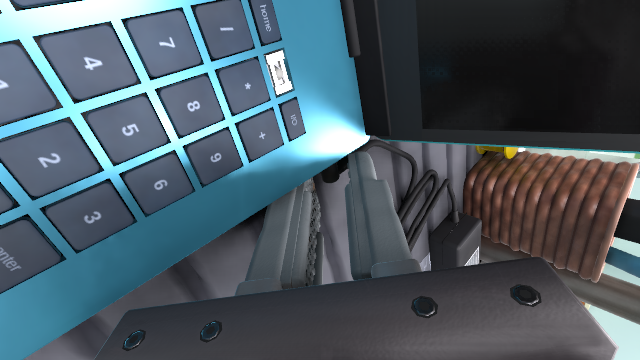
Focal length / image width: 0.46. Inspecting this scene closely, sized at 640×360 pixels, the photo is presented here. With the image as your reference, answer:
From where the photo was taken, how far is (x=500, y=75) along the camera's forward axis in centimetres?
10.2

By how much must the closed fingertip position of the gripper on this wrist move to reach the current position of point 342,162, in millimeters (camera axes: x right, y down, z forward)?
(4, -9, -6)

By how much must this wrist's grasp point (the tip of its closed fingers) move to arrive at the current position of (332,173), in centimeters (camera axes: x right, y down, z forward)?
(-0.1, -0.4, -1.0)

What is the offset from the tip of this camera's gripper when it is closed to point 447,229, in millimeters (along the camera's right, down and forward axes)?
(108, 44, 120)

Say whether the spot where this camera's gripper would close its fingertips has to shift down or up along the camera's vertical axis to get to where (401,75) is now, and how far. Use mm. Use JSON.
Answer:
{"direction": "up", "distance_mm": 42}

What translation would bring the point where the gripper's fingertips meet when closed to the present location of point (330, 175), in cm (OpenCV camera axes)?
(-0.2, -0.3, -1.0)

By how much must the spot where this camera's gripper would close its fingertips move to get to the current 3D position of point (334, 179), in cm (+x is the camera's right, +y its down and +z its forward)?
(0.0, -0.1, -0.8)

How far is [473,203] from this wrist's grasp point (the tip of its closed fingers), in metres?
0.208

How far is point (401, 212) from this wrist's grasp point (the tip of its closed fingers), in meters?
0.088

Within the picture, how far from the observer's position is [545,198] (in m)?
0.249

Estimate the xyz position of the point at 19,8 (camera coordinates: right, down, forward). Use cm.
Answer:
(-6.4, -3.7, 6.5)

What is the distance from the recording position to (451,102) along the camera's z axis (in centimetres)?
11.5

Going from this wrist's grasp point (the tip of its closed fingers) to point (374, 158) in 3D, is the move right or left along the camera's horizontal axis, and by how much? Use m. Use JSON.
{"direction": "right", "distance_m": 0.028}

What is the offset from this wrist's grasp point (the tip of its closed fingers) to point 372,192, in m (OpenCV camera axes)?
(0.012, 0.004, -0.043)

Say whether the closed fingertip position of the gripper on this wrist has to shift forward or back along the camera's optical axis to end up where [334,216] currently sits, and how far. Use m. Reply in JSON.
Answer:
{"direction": "forward", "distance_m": 0.028}

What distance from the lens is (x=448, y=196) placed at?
0.954ft

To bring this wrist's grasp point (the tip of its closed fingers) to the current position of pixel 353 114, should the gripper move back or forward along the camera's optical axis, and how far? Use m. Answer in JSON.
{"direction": "back", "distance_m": 0.018}

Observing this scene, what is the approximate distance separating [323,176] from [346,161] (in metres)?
0.014
